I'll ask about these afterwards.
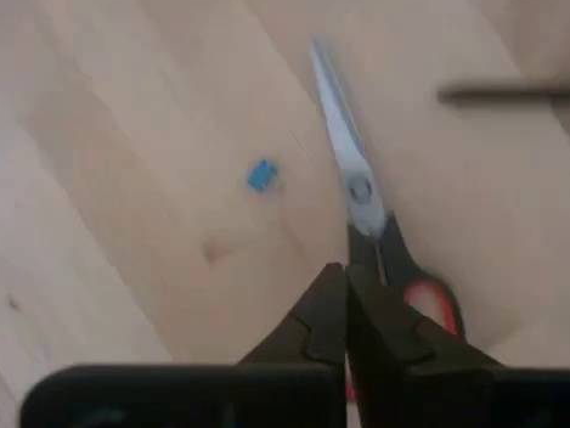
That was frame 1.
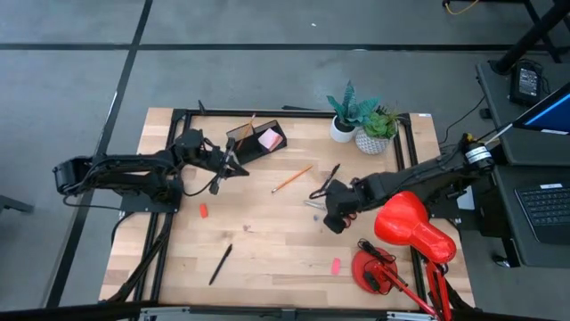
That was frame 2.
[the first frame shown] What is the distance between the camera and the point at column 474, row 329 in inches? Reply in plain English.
Estimated at 7.7 inches.

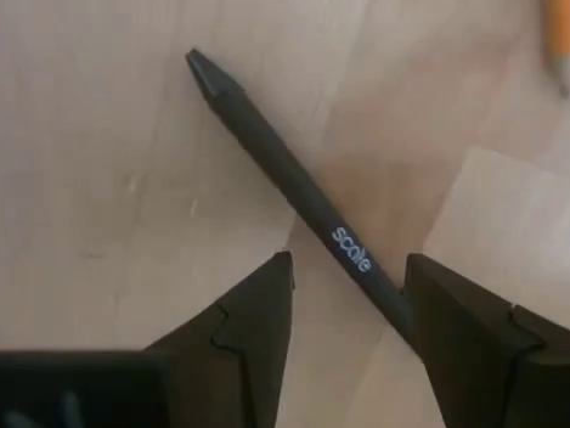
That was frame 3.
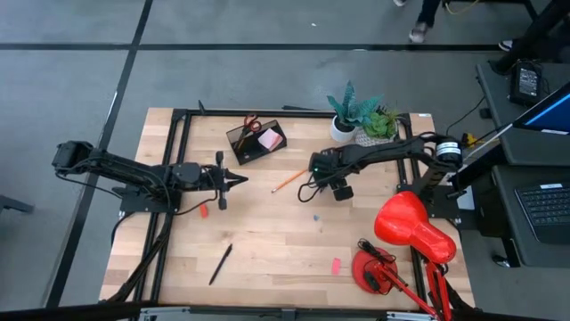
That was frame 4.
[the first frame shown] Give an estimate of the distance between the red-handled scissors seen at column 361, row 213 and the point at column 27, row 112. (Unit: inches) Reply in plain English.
Somewhere around 7.7 inches.

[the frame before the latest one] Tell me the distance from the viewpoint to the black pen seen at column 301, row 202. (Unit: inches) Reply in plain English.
The camera is 4.9 inches from the black pen seen at column 301, row 202.

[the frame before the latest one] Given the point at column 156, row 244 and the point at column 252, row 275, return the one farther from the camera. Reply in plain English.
My answer is the point at column 156, row 244.

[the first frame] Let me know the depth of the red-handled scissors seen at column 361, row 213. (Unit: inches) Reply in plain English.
It's 8.0 inches away.

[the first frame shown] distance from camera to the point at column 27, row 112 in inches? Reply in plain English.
Roughly 9.1 inches.

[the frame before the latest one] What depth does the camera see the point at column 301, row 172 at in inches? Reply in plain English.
I'd say 4.7 inches.

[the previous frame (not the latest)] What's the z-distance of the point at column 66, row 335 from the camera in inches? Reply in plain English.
Estimated at 5.2 inches.

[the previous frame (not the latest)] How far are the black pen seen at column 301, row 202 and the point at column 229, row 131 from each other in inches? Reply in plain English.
My estimate is 1.2 inches.

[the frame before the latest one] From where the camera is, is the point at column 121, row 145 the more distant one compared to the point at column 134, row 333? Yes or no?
no

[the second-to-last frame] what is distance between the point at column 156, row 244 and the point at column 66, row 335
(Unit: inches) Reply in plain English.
Around 1.7 inches.

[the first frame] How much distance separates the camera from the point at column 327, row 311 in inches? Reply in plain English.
Looks like 2.8 inches.

